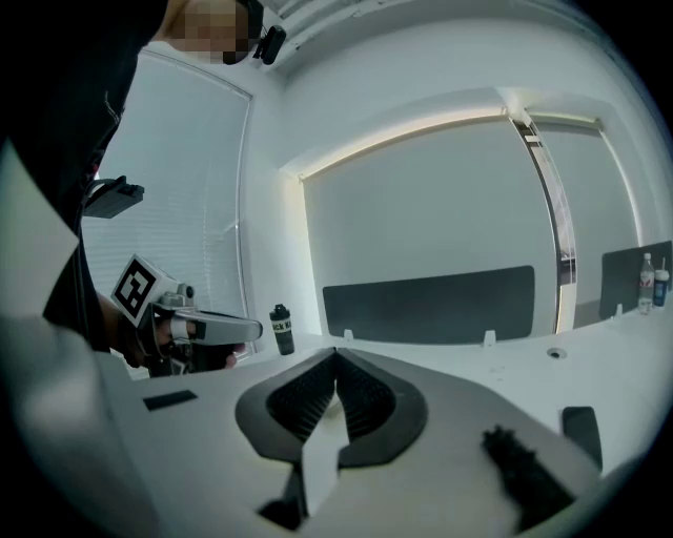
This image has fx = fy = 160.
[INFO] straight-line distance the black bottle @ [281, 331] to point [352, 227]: 24.2 inches
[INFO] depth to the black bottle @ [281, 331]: 23.5 inches
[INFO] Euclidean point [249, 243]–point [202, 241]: 8.7 inches
